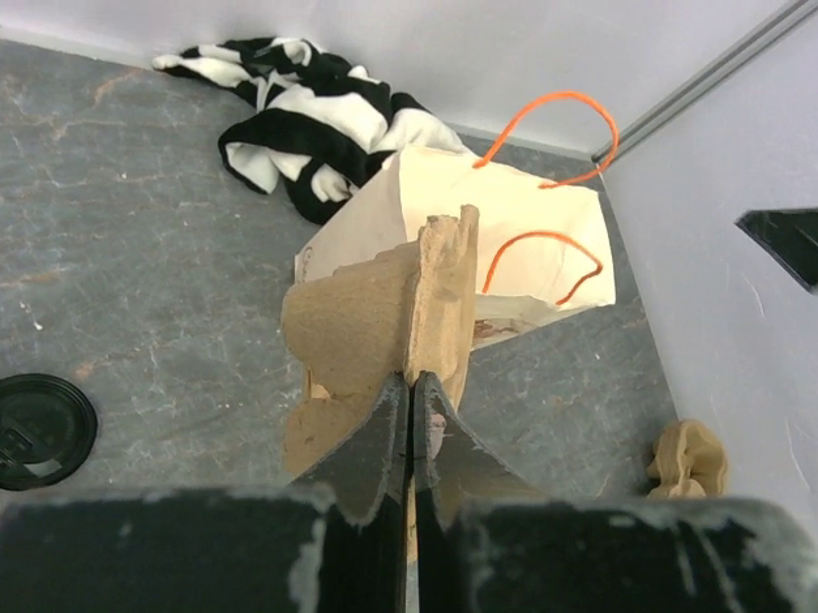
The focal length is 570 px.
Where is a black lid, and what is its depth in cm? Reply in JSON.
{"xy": [29, 420], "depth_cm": 46.5}
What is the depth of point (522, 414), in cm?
75.7
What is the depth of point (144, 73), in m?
0.660
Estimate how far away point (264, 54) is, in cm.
66.9
